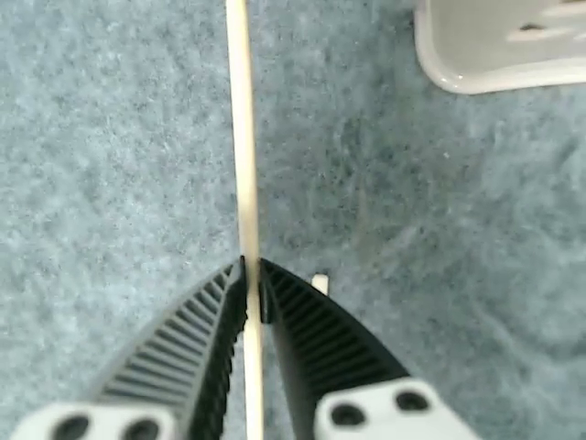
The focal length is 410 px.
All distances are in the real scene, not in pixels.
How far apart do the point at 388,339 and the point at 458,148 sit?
0.072 meters

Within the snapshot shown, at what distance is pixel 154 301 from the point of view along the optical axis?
0.519ft

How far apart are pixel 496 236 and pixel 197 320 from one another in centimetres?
10.7

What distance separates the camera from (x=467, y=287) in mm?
149

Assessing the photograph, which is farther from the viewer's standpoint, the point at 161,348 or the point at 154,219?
the point at 154,219

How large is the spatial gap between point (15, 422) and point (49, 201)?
0.302 feet

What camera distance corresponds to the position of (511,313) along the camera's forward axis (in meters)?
0.148

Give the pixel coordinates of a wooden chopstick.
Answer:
[240, 137]

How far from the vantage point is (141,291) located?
15.8cm

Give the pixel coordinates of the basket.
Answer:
(499, 47)

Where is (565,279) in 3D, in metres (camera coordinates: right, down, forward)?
(0.095, 0.019, 0.144)

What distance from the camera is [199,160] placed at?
0.502 feet

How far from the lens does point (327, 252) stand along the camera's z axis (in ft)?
0.494

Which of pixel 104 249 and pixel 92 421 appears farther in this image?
pixel 104 249

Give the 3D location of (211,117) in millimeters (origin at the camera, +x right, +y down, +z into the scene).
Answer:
(-29, -39, 152)

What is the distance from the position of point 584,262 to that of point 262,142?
12.0 centimetres

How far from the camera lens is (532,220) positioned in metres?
0.143

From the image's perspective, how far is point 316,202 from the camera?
14.9 cm
